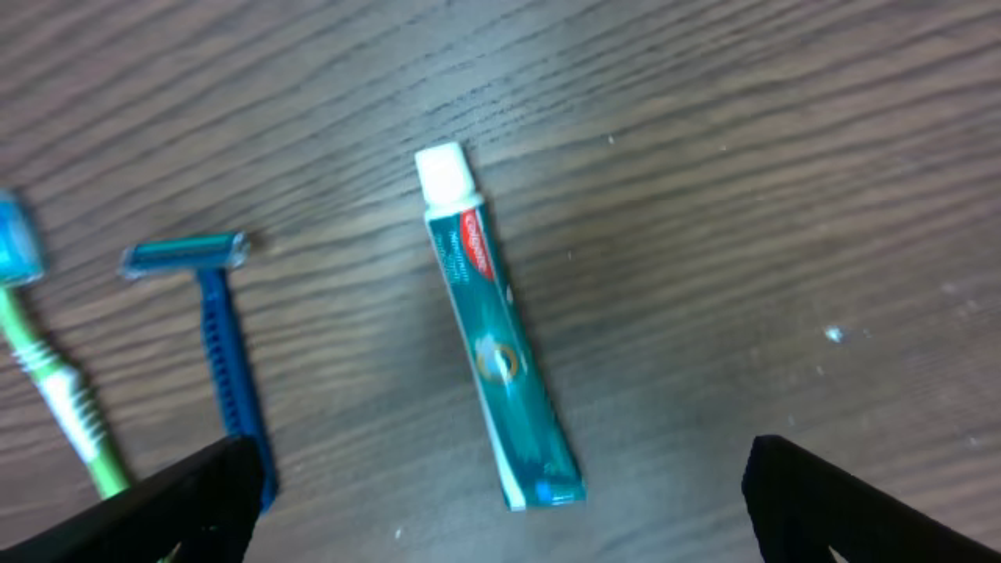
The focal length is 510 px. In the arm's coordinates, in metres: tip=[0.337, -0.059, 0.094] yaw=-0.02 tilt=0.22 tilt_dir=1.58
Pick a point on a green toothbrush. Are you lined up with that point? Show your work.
Green toothbrush: at (60, 383)
Spot straight below the gripper: (498, 330)
Gap right in the image ≈ -0.172 m
Gap up in the image ≈ -0.028 m
Image right, in the arm's axes = (cos(yaw), sin(yaw)) = (cos(-0.02), sin(-0.02)) = (1.000, -0.020)
Image up, in the arm's axes = (-sin(yaw), cos(yaw)) = (0.020, 1.000)
Move = gap right · image right + gap up · image up = -0.172 · (1.000, -0.020) + (-0.028) · (0.020, 1.000) = (-0.173, -0.025) m
Target = tip + move = (0.337, -0.059) + (-0.173, -0.025) = (0.164, -0.084) m
Length of the move = √((-0.173)² + (-0.025)²) = 0.175 m
Lined up (within 0.02 m)? 0.175 ≥ 0.02, so no
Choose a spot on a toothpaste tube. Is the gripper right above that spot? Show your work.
Toothpaste tube: at (537, 468)
Spot straight below the gripper: (498, 330)
Gap right in the image ≈ 0.015 m
Gap up in the image ≈ -0.058 m
Image right, in the arm's axes = (cos(yaw), sin(yaw)) = (cos(-0.02), sin(-0.02)) = (1.000, -0.020)
Image up, in the arm's axes = (-sin(yaw), cos(yaw)) = (0.020, 1.000)
Move = gap right · image right + gap up · image up = 0.015 · (1.000, -0.020) + (-0.058) · (0.020, 1.000) = (0.014, -0.058) m
Target = tip + move = (0.337, -0.059) + (0.014, -0.058) = (0.351, -0.117) m
Length of the move = √(0.014² + (-0.058)²) = 0.060 m
Lined up (within 0.02 m)? 0.060 ≥ 0.02, so no
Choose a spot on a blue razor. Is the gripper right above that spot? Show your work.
Blue razor: at (210, 252)
Spot straight below the gripper: (498, 330)
Gap right in the image ≈ -0.103 m
Gap up in the image ≈ 0.025 m
Image right, in the arm's axes = (cos(yaw), sin(yaw)) = (cos(-0.02), sin(-0.02)) = (1.000, -0.020)
Image up, in the arm's axes = (-sin(yaw), cos(yaw)) = (0.020, 1.000)
Move = gap right · image right + gap up · image up = -0.103 · (1.000, -0.020) + 0.025 · (0.020, 1.000) = (-0.102, 0.027) m
Target = tip + move = (0.337, -0.059) + (-0.102, 0.027) = (0.235, -0.032) m
Length of the move = √((-0.102)² + 0.027²) = 0.106 m
Lined up (within 0.02 m)? 0.106 ≥ 0.02, so no
